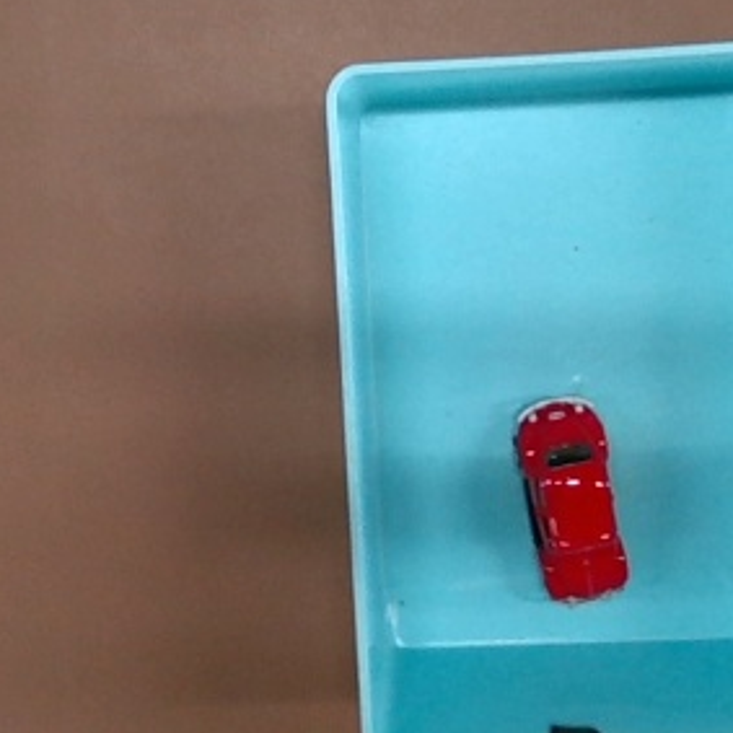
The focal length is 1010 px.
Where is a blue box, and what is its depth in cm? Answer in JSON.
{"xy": [669, 234], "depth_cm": 51.4}
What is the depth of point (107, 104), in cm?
51.4
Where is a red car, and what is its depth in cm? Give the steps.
Pixel: (560, 436)
Edge pixels: (553, 399), (587, 598)
Size in pixels = sqrt((587 - 553)**2 + (598 - 399)**2) = 202 px
Physical size ~ 10.4 cm
Depth = focal length * physical size / size in pixels = 1010 * 10.4 / 202 = 52.0 cm
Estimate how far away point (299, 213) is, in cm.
52.1
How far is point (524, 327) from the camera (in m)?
0.53
